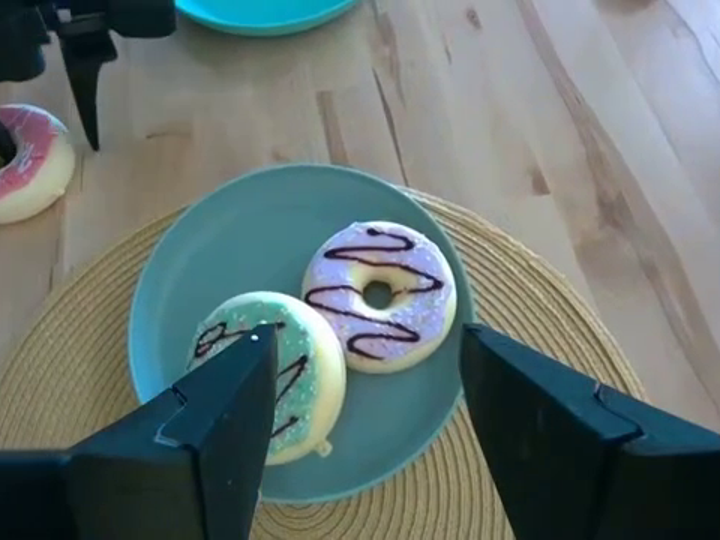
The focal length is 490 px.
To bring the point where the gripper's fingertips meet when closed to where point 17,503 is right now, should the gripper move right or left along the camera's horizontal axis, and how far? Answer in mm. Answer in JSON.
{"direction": "left", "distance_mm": 28}

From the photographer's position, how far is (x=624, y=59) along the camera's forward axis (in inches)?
14.07

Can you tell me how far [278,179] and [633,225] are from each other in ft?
0.723

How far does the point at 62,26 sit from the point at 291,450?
25.4 cm

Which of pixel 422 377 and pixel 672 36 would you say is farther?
pixel 672 36

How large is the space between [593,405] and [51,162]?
0.327 m

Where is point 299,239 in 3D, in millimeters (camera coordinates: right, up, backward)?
(-37, 19, -293)

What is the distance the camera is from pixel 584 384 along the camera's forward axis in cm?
7.9

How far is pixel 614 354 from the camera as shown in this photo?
0.276m

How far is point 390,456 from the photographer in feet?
0.796

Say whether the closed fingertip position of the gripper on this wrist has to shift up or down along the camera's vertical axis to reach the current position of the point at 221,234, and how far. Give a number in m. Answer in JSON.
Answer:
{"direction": "up", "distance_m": 0.039}

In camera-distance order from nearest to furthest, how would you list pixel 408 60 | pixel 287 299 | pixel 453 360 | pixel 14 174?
pixel 287 299, pixel 453 360, pixel 14 174, pixel 408 60

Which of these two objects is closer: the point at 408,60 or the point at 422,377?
the point at 422,377

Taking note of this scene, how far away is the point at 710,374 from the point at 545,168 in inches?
5.89

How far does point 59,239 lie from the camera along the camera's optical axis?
0.979 ft

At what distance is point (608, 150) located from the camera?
32.9cm

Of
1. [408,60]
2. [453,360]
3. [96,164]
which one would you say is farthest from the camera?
[408,60]

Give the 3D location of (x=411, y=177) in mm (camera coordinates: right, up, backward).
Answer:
(33, 60, -319)

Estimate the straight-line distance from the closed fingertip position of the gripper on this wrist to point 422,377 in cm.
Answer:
16.0

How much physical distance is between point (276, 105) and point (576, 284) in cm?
22.7

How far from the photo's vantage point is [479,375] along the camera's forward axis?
0.100 metres

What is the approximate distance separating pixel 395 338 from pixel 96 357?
17.1 cm

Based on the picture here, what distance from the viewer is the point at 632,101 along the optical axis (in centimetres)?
34.4

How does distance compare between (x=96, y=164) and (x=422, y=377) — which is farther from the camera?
(x=96, y=164)

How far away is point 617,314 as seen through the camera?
0.946 feet

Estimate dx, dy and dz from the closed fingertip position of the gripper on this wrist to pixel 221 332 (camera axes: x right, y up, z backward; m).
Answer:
(-0.072, -0.012, -0.125)

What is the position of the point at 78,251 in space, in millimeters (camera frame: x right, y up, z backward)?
(-177, 12, -296)
